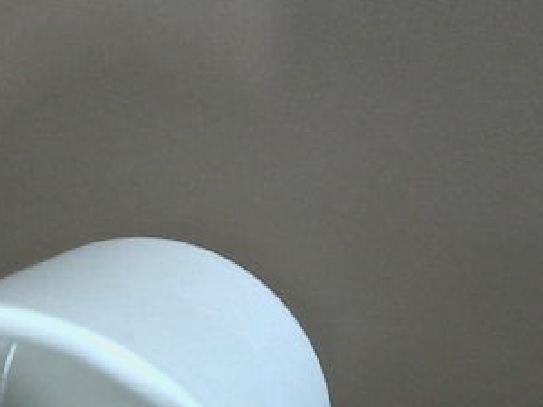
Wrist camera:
Depth reading at the point at column 332, row 283? Answer in a sentence.
From the lens, the point at column 332, row 283 is about 7.9 inches away.
Guess how far the point at column 40, row 169 is from the lens. Answer in a sentence.
The camera depth at the point at column 40, row 169 is 8.2 inches.
Is the point at column 279, row 123 out past 4 inches from the camera? Reply YES or NO.
YES
From the camera, how far is the point at column 176, row 152? Answer in a sentence.
The camera depth at the point at column 176, row 152 is 8.0 inches.
Tell me the distance from the viewpoint to the point at column 505, row 189. Answer in a sentence.
The point at column 505, row 189 lies at roughly 7.6 inches from the camera.
What depth does the camera see the point at column 404, row 66 at? Answer in a sentence.
Relative to the camera, the point at column 404, row 66 sits at a depth of 7.6 inches.
